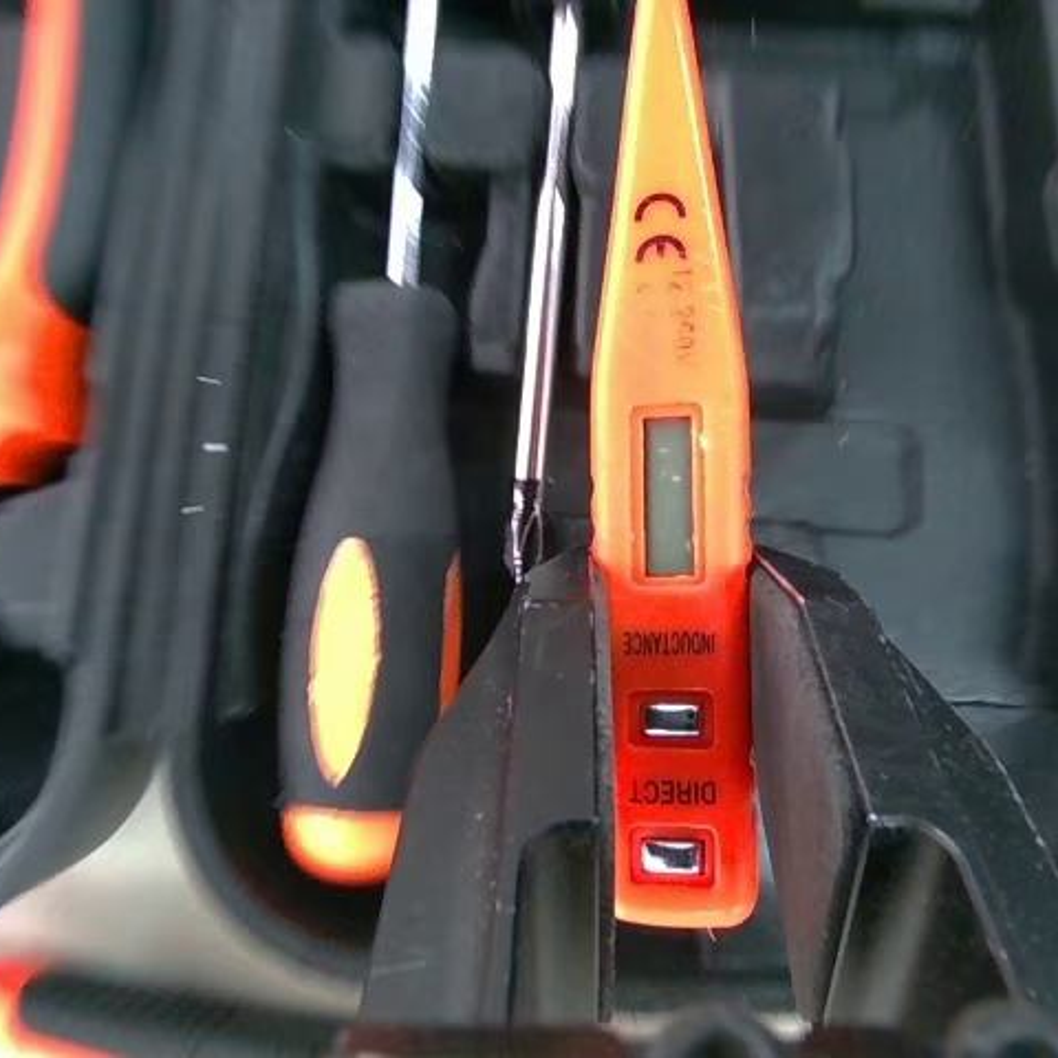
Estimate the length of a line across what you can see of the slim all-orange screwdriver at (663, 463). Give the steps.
Real size ≈ 1.6 cm
Endpoints: (592, 465), (748, 462)
Size in the image = sqrt((748 - 592)^2 + (465 - 462)^2) = 156 px
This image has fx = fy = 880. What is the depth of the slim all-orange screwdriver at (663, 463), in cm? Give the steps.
Distance = focal length * real size / size in the image = 880 * 1.6 / 156 = 9.0 cm
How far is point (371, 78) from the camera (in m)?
0.134
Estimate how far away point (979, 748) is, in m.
0.066
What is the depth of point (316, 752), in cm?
11.3
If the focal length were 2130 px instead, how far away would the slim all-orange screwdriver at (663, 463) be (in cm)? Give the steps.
Distance = focal length * real size / size in the image = 2130 * 1.6 / 156 = 21.8 cm
